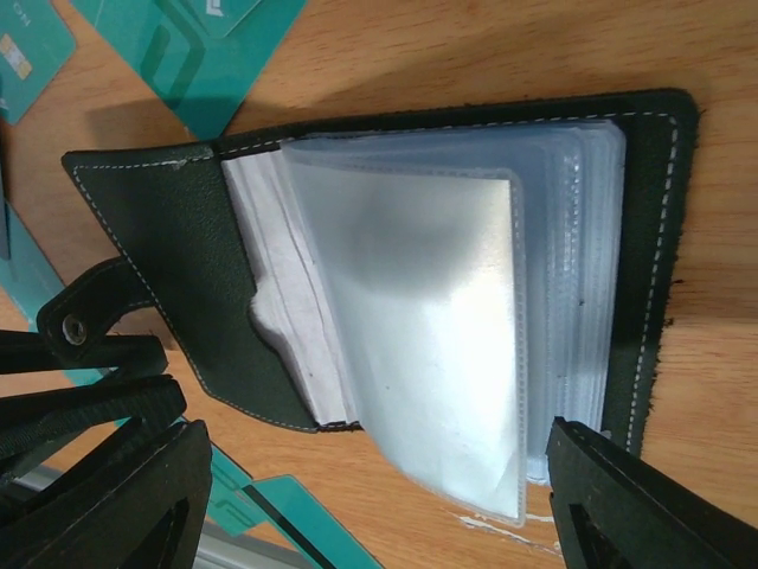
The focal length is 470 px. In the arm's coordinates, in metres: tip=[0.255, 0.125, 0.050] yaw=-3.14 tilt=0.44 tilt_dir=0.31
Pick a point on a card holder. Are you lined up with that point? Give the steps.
Card holder: at (161, 200)
Spot straight below the gripper: (415, 378)
Offset right in the picture ≈ -0.075 m
Offset up in the picture ≈ 0.031 m
Picture right, in the arm's axes = (cos(yaw), sin(yaw)) = (cos(-3.14), sin(-3.14)) = (-1.000, -0.002)
Picture up, in the arm's axes = (-sin(yaw), cos(yaw)) = (0.002, -1.000)
Move = offset right × picture right + offset up × picture up = -0.075 × (-1.000, -0.002) + 0.031 × (0.002, -1.000) = (0.075, -0.031) m
New position = tip + move = (0.255, 0.125) + (0.075, -0.031) = (0.330, 0.094) m
Length of the move = √(0.075² + (-0.031)²) = 0.081 m
Lined up (within 0.02 m)? 0.081 ≥ 0.02, so no
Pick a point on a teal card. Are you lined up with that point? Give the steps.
Teal card: at (38, 42)
Spot straight below the gripper: (415, 378)
Offset right in the picture ≈ -0.122 m
Offset up in the picture ≈ 0.066 m
Picture right, in the arm's axes = (cos(yaw), sin(yaw)) = (cos(-3.14), sin(-3.14)) = (-1.000, -0.002)
Picture up, in the arm's axes = (-sin(yaw), cos(yaw)) = (0.002, -1.000)
Move = offset right × picture right + offset up × picture up = -0.122 × (-1.000, -0.002) + 0.066 × (0.002, -1.000) = (0.122, -0.066) m
New position = tip + move = (0.255, 0.125) + (0.122, -0.066) = (0.377, 0.059) m
Length of the move = √(0.122² + (-0.066)²) = 0.139 m
Lined up (within 0.02 m)? 0.139 ≥ 0.02, so no
